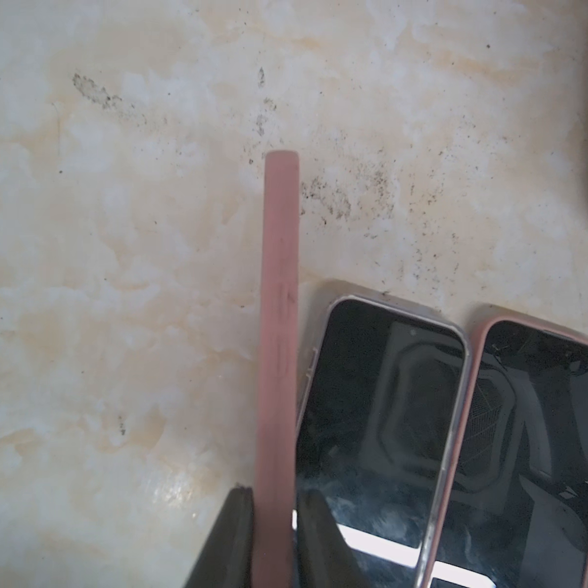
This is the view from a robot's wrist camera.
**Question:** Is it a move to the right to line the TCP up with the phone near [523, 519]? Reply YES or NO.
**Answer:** YES.

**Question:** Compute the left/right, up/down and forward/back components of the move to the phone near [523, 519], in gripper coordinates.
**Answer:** Right: 12.2 cm, down: 6.4 cm and forward: 3.3 cm.

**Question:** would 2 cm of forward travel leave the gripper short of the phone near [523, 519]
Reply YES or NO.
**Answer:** YES.

